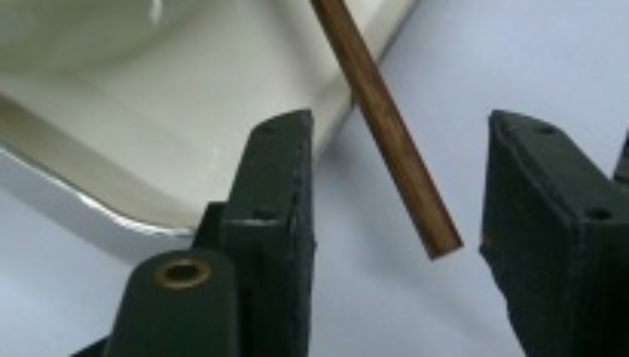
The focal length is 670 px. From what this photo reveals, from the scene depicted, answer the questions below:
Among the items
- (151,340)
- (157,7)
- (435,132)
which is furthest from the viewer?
(435,132)

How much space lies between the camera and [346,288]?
0.152 m

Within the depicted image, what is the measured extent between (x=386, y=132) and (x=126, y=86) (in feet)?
0.214

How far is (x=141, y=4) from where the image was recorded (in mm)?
113

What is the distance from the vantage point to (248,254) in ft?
0.244

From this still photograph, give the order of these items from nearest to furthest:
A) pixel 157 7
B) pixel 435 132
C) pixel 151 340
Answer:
pixel 151 340
pixel 157 7
pixel 435 132

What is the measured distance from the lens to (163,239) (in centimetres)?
14.9

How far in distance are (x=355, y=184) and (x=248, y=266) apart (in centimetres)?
8.9

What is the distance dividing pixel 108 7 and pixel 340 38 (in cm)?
5.6

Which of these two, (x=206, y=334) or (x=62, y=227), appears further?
(x=62, y=227)

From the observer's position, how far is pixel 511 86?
0.177m

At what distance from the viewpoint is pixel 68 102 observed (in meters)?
0.156

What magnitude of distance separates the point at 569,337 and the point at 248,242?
0.037 m

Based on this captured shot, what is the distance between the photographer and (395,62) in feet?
0.570

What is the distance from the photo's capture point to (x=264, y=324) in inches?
2.99

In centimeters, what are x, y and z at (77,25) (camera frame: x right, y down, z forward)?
(-3.9, -2.5, 10.9)

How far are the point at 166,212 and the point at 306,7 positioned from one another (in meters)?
0.066

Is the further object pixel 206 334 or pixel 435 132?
pixel 435 132

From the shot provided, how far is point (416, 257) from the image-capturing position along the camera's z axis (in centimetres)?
15.8

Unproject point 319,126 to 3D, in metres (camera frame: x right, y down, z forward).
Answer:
(0.001, -0.013, 0.162)

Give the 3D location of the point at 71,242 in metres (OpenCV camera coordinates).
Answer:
(-0.052, 0.013, 0.146)

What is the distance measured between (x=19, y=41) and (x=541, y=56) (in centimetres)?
13.4

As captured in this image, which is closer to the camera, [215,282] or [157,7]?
[215,282]
